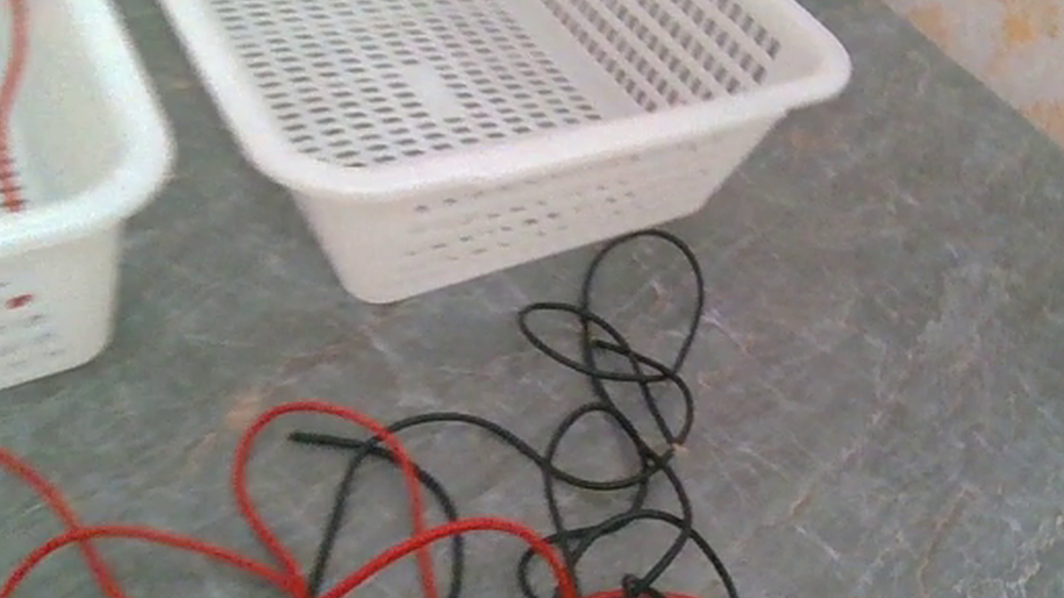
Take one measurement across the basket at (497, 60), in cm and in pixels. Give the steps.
Physical size: about 25.6 cm
Opposite edges: (203, 77), (846, 77)
Size in pixels = 846 - 203 = 643 px
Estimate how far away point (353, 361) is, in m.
0.336
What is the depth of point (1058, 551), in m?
0.347
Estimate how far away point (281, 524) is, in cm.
28.6
